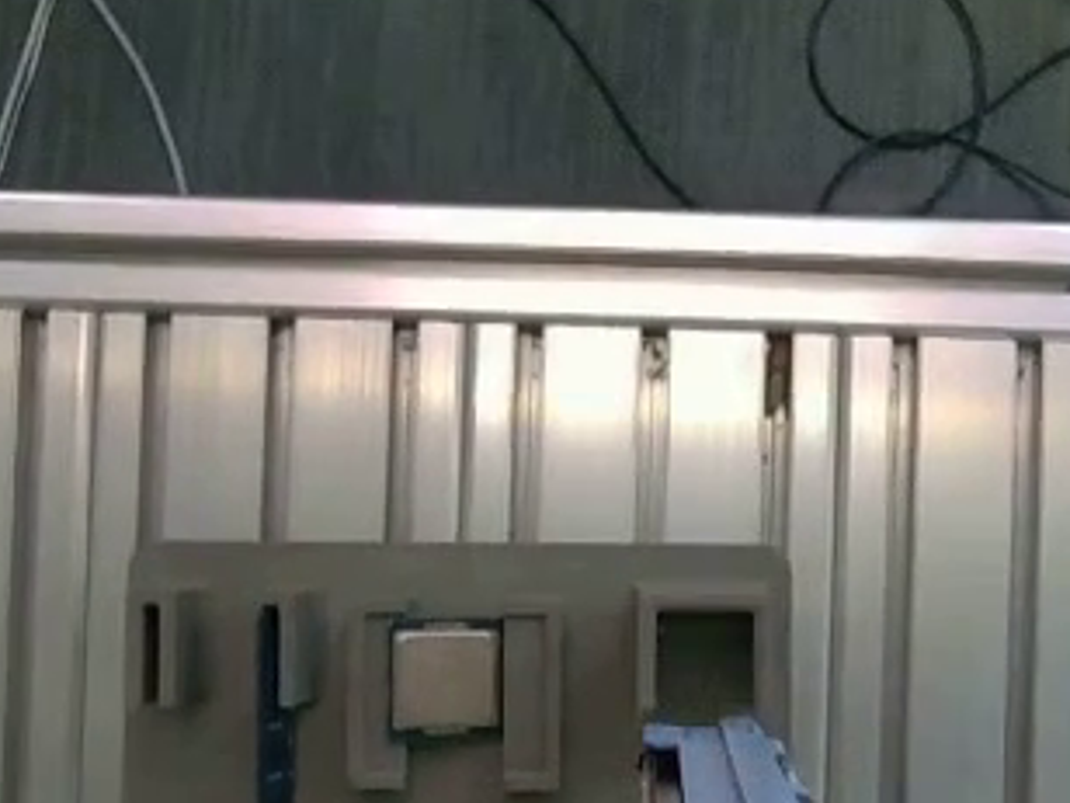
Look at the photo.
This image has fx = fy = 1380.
(1) Someone ordered these by distance from the lens, farthest first: the processor chip at (446, 679), then the disk. Is that correct or wrong?
Solution: Correct.
(2) Sliding the processor chip at (446, 679) straight sideways in the image until it meets the disk, which direction would it travel: right or left?
Solution: Right.
(3) To move the view from the grey fixture over to the processor chip at (446, 679), should the camera pan right or left?
Solution: Left.
(4) Suppose another picture is butted against this photo's right edge. Is the grey fixture nearer that shared border than the opposite edge?
Solution: Yes.
